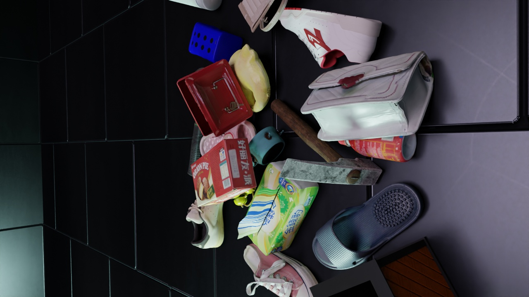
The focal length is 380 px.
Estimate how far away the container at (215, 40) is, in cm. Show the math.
Edge pixels: (193, 29), (241, 48)
Actual span across the line of sight ≈ 13.6 cm
Apparent span = √((241 - 193)² + (48 - 29)²) = 52 px
Distance from the camera = focal length · actual span / apparent span = 380 · 13.6 / 52 = 99.4 cm
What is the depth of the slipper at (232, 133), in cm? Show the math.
Edge pixels: (199, 149), (255, 128)
Actual span across the line of sight ≈ 15.5 cm
Apparent span = √((255 - 199)² + (149 - 128)²) = 60 px
Distance from the camera = focal length · actual span / apparent span = 380 · 15.5 / 60 = 98.2 cm
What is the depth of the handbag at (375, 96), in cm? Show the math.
Edge pixels: (300, 110), (433, 85)
Actual span across the line of sight ≈ 23.6 cm
Apparent span = √((433 - 300)² + (110 - 85)²) = 135 px
Distance from the camera = focal length · actual span / apparent span = 380 · 23.6 / 135 = 66.4 cm
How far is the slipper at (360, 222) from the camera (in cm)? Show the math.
Edge pixels: (319, 262), (412, 187)
Actual span across the line of sight ≈ 22.2 cm
Apparent span = √((412 - 319)² + (262 - 187)²) = 119 px
Distance from the camera = focal length · actual span / apparent span = 380 · 22.2 / 119 = 70.9 cm
